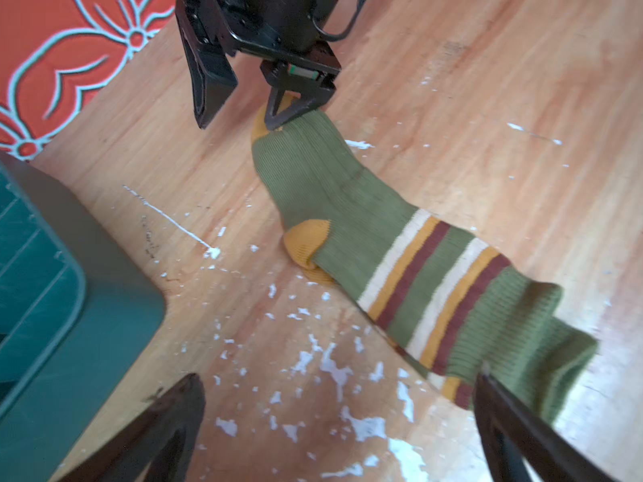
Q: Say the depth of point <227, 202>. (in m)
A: 0.290
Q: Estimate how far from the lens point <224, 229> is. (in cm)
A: 28.0
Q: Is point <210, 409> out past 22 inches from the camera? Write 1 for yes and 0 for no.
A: 0
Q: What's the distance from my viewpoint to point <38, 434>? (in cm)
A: 21.3
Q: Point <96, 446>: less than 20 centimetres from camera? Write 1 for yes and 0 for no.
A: 0
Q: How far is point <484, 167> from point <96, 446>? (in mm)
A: 401
